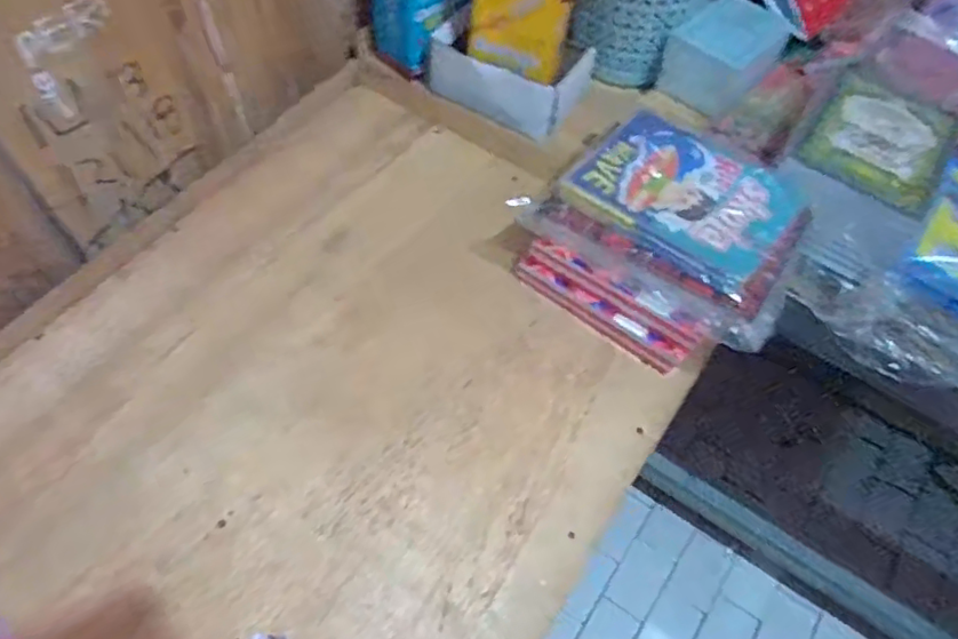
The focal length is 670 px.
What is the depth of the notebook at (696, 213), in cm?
71.4
